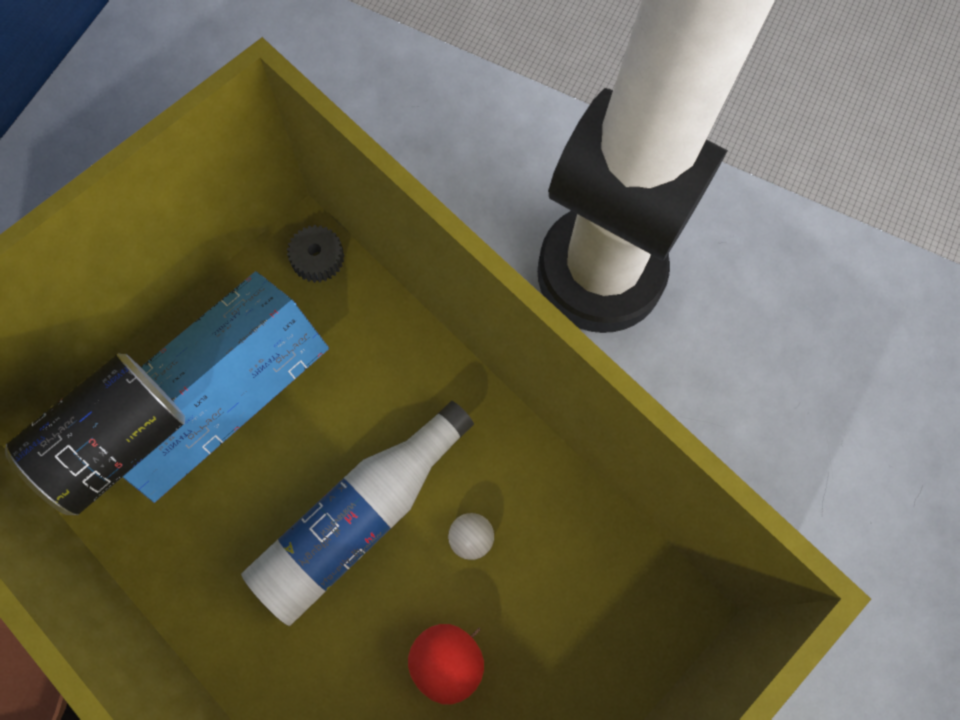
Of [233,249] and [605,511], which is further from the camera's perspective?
[233,249]

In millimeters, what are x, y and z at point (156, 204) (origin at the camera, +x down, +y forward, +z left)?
(-128, 707, 265)

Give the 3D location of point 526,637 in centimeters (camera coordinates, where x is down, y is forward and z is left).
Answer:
(24.1, 74.8, -4.0)

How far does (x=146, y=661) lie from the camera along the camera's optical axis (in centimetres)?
65.8

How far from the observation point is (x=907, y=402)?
822 millimetres

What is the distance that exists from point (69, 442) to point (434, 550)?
315 millimetres

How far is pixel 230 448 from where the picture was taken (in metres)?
0.80

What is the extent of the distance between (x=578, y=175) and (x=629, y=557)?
0.34 meters

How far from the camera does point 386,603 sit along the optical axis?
0.76 metres

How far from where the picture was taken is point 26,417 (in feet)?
2.59

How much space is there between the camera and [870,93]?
1.98 meters

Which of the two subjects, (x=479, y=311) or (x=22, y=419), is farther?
(x=22, y=419)

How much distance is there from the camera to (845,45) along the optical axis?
201.9cm

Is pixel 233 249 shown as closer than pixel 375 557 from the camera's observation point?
No

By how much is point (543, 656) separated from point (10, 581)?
0.42 m

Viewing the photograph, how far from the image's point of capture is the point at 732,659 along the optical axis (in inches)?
25.58

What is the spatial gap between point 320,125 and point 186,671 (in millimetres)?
464
